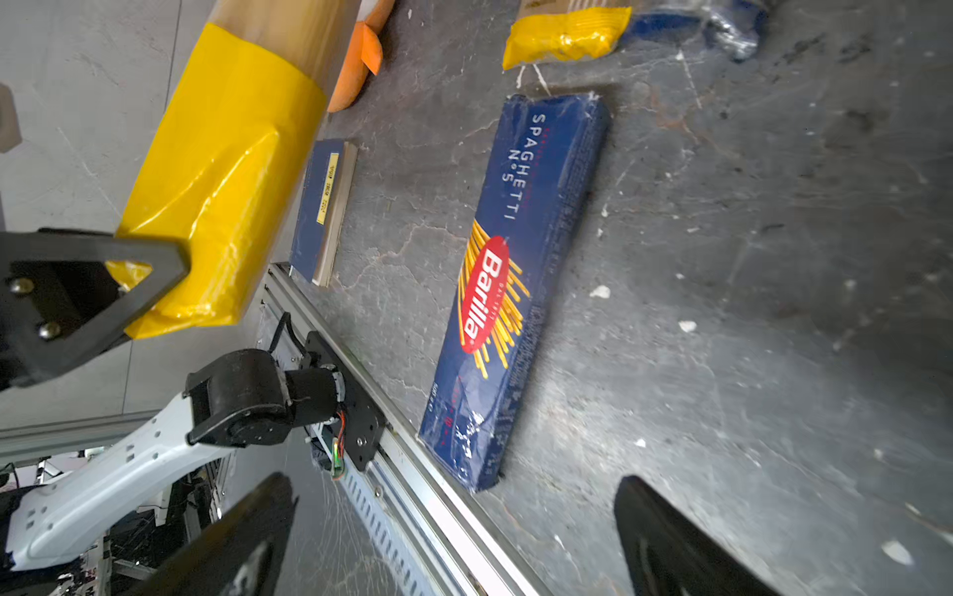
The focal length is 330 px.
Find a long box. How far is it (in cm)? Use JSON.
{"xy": [551, 133], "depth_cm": 22.1}
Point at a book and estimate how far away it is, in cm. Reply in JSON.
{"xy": [332, 162], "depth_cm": 45.3}
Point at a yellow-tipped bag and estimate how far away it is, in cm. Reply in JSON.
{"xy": [561, 30], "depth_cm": 22.4}
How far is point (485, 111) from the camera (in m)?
0.30
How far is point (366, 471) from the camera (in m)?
0.38
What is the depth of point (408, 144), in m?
0.38
